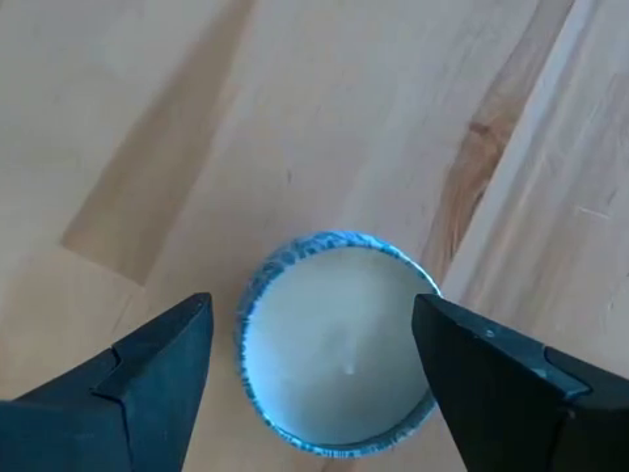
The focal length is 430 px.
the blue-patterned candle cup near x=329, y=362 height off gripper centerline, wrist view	down: 1.6 cm
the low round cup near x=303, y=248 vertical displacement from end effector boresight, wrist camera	up: 1.4 cm
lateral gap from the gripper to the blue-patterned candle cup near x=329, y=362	right: 0.2 cm
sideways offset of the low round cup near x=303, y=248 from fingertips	left: 0.5 cm
